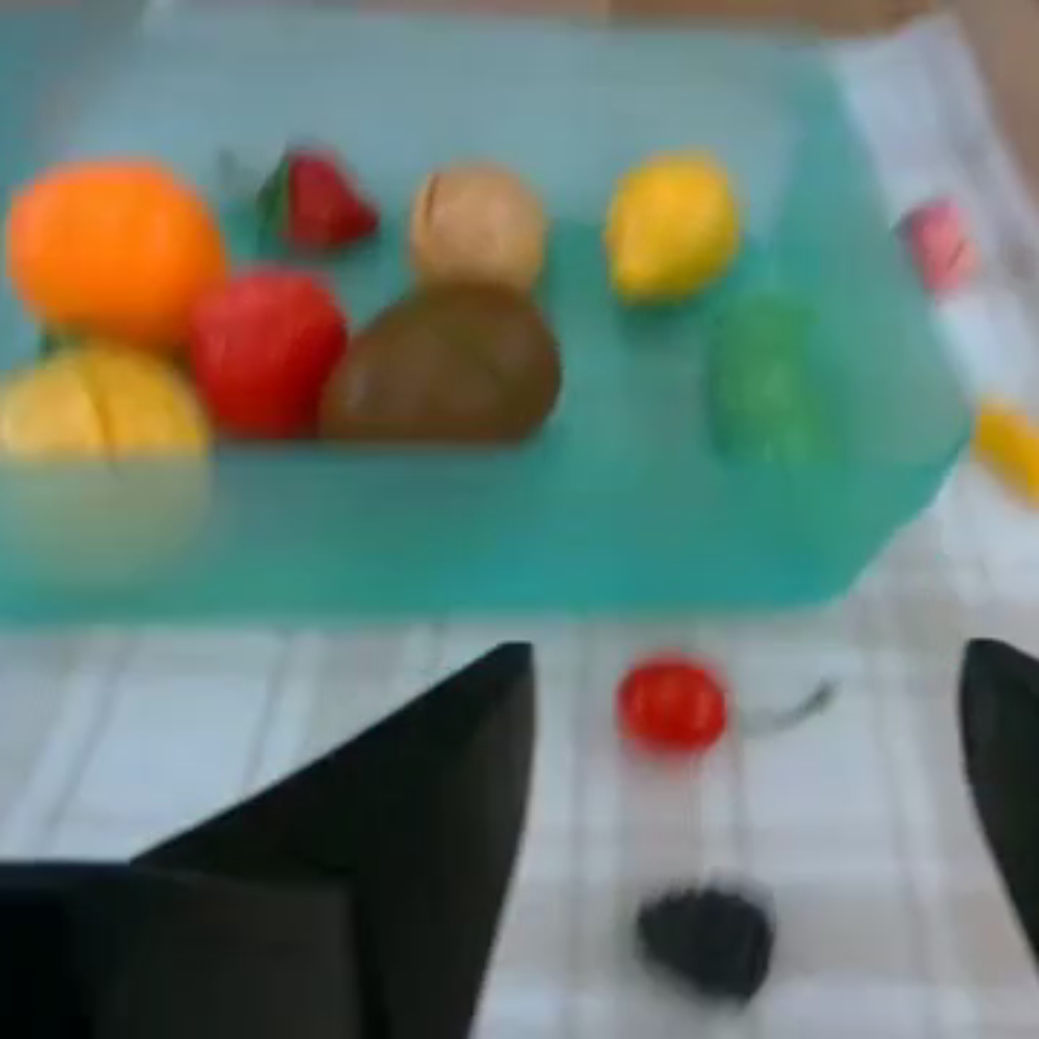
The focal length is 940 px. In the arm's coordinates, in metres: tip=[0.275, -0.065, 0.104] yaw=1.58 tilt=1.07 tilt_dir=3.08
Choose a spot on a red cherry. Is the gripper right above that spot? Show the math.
Red cherry: pixel (671, 702)
Spot straight below the gripper: (622, 967)
Gap right in the image ≈ 0.007 m
Gap up in the image ≈ 0.050 m
Image right, in the arm's axes = (cos(yaw), sin(yaw)) = (cos(1.58), sin(1.58)) = (-0.009, 1.000)
Image up, in the arm's axes = (-sin(yaw), cos(yaw)) = (-1.000, -0.009)
Move = gap right × image right + gap up × image up = 0.007 × (-0.009, 1.000) + 0.050 × (-1.000, -0.009) = (-0.050, 0.007) m
Goal = tip + move = (0.275, -0.065) + (-0.050, 0.007) = (0.225, -0.058) m
Length of the move = √((-0.050)² + 0.007²) = 0.050 m
Lined up (within 0.02 m)? 0.050 ≥ 0.02, so no
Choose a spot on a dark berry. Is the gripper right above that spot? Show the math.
Dark berry: pixel (708, 930)
Spot straight below the gripper: (622, 967)
Gap right in the image ≈ 0.015 m
Gap up in the image ≈ 0.003 m
Image right, in the arm's axes = (cos(yaw), sin(yaw)) = (cos(1.58), sin(1.58)) = (-0.009, 1.000)
Image up, in the arm's axes = (-sin(yaw), cos(yaw)) = (-1.000, -0.009)
Move = gap right × image right + gap up × image up = 0.015 × (-0.009, 1.000) + 0.003 × (-1.000, -0.009) = (-0.003, 0.015) m
Goal = tip + move = (0.275, -0.065) + (-0.003, 0.015) = (0.272, -0.050) m
Length of the move = √((-0.003)² + 0.015²) = 0.015 m
Lined up (within 0.02 m)? 0.015 < 0.02, so yes
